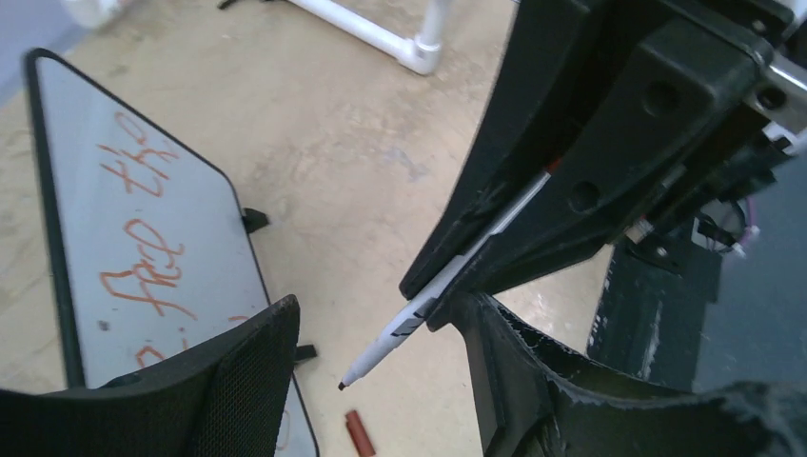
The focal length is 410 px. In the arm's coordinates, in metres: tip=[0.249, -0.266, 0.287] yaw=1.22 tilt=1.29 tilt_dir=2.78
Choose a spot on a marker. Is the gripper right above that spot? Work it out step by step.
Marker: at (416, 311)
Spot straight below the gripper: (382, 379)
Gap right in the picture ≈ 0.011 m
Gap up in the picture ≈ -0.002 m
Picture right, in the arm's axes = (cos(yaw), sin(yaw)) = (cos(1.22), sin(1.22)) = (0.344, 0.939)
Picture up, in the arm's axes = (-sin(yaw), cos(yaw)) = (-0.939, 0.344)
Move = gap right × picture right + gap up × picture up = 0.011 × (0.344, 0.939) + (-0.002) × (-0.939, 0.344) = (0.006, 0.010) m
Goal = tip + move = (0.249, -0.266) + (0.006, 0.010) = (0.255, -0.256) m
Length of the move = √(0.006² + 0.010²) = 0.012 m
Lined up (within 0.02 m)? 0.012 < 0.02, so yes
